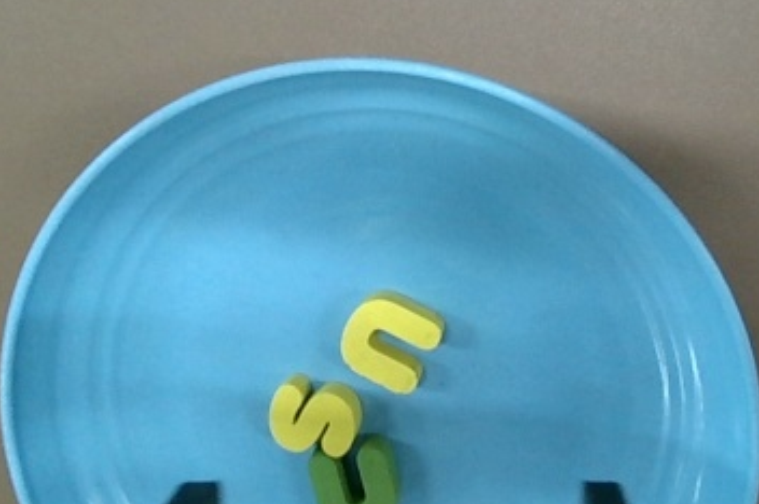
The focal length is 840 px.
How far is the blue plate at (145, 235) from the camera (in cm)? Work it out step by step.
Physical span ≈ 18.9 cm
Edge pixels: (1, 384), (757, 384)
Span in pixels = 757 - 1 = 756 px
Distance = focal length × physical span / span in pixels = 840 × 18.9 / 756 = 21.0 cm
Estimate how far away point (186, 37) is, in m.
0.219
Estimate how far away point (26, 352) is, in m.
0.215
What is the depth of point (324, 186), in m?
0.218
